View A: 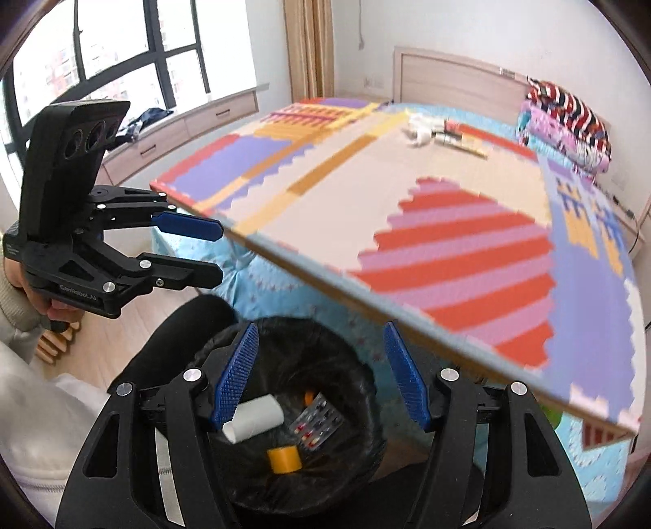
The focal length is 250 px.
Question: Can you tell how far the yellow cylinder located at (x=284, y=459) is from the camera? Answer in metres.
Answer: 0.285 m.

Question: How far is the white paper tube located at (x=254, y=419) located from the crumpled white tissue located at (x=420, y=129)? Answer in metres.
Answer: 0.506 m.

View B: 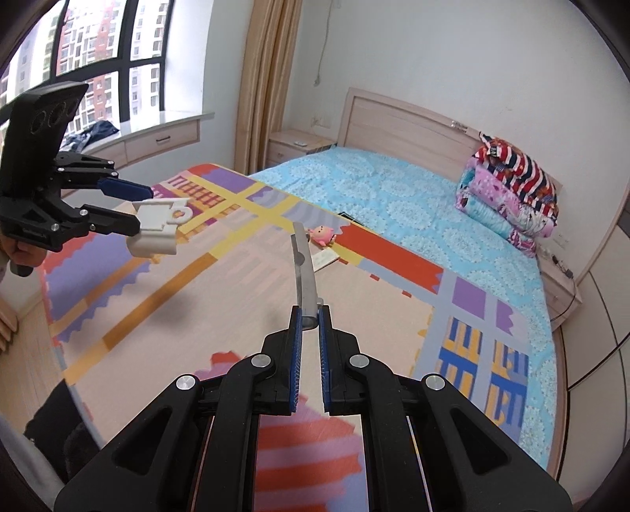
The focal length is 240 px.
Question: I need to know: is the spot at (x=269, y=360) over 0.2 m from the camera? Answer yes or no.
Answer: No.

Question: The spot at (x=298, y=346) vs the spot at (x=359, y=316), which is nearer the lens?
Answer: The spot at (x=298, y=346).

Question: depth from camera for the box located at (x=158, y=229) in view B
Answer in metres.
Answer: 0.154 m.

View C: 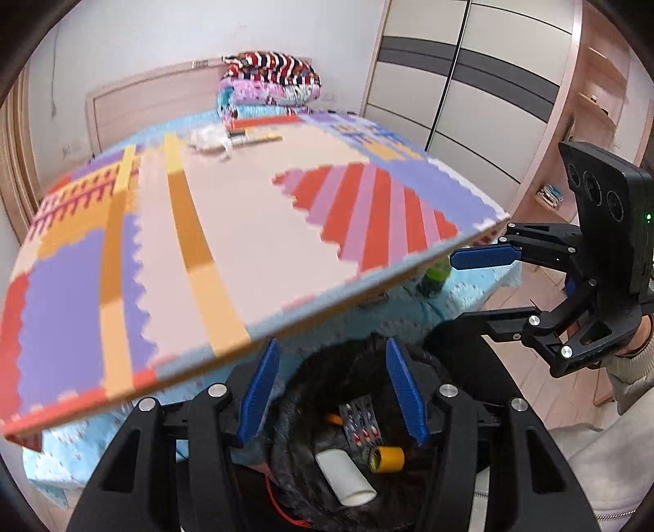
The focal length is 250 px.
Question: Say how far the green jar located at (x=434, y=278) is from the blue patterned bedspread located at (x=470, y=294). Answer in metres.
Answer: 0.175 m.

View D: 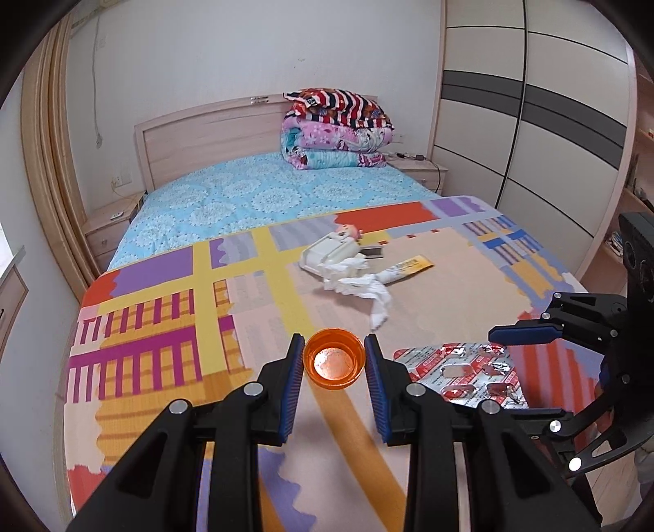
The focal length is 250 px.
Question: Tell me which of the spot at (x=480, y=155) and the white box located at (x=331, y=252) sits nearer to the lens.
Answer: The white box located at (x=331, y=252).

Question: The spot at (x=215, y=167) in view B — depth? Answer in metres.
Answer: 0.524 m.

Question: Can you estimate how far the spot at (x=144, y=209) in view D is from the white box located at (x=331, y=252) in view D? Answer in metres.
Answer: 1.384 m.

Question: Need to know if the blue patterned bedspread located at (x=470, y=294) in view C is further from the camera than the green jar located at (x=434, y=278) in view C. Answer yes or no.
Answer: Yes.

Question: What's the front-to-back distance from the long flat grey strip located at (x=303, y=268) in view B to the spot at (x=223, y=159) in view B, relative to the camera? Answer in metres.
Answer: 1.566 m.

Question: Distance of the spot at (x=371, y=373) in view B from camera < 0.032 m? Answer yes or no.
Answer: No.

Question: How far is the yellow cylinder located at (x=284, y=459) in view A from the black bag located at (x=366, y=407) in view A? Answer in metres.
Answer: 0.191 m.

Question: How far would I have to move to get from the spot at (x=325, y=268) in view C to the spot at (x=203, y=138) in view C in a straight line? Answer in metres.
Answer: 0.295 m.

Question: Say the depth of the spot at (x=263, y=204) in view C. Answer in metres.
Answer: 0.250 m.

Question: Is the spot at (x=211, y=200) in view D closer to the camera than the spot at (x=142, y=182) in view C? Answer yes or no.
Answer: No.

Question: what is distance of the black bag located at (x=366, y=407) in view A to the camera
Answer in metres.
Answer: 0.215 m.

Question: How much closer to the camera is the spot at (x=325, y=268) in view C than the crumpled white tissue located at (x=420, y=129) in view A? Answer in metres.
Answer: 0.121 m.

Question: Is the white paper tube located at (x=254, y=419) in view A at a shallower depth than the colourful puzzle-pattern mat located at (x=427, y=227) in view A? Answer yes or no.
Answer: No.

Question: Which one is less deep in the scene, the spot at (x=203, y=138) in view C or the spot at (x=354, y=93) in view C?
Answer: The spot at (x=203, y=138) in view C.

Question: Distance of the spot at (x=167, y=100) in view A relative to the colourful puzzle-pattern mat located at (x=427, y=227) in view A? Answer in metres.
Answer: 2.279 m.

